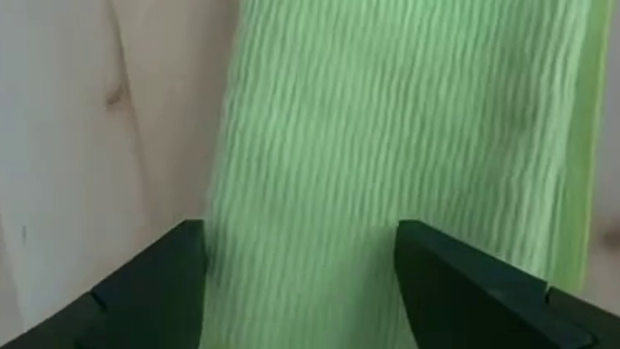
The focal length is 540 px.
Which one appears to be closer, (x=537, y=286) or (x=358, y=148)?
(x=537, y=286)

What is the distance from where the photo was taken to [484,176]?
116 millimetres

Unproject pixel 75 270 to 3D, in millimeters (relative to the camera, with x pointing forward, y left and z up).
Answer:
(137, 61, -25)

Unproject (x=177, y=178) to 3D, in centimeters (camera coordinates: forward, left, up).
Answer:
(13.3, 3.3, -0.1)

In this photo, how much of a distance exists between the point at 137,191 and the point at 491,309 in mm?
91

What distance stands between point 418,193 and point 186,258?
2.16 inches

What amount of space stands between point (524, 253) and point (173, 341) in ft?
0.233

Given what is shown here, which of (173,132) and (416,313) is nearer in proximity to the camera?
(416,313)

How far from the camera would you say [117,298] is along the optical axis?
0.069 m

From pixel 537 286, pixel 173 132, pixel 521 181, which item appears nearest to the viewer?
pixel 537 286

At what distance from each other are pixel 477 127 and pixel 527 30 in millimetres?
23

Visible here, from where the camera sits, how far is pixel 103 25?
5.38 inches

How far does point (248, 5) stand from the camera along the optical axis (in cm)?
12.0

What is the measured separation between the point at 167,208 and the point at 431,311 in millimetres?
70

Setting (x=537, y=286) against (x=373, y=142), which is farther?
(x=373, y=142)

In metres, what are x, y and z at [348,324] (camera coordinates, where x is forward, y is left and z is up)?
(0.118, -0.008, -0.032)

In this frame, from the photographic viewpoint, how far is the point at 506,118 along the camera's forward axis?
11.6cm

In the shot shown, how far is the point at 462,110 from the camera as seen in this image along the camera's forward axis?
0.118 meters

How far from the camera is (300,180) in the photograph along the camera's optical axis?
11.7 centimetres

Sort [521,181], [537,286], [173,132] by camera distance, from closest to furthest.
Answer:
[537,286], [521,181], [173,132]

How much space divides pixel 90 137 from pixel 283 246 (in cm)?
6.1

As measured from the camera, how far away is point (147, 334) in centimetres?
6.4

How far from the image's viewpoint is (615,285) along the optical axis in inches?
4.75
